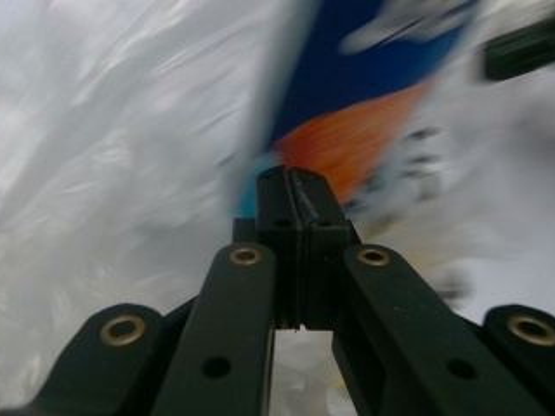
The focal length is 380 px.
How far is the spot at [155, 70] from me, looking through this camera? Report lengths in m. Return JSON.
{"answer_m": 0.237}
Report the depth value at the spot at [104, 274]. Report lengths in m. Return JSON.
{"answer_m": 0.170}
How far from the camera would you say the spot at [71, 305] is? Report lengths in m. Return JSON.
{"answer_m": 0.160}
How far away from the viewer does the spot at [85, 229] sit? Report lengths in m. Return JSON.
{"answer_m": 0.176}
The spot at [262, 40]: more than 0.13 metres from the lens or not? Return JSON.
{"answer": true}
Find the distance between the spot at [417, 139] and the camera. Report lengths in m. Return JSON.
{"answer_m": 0.272}
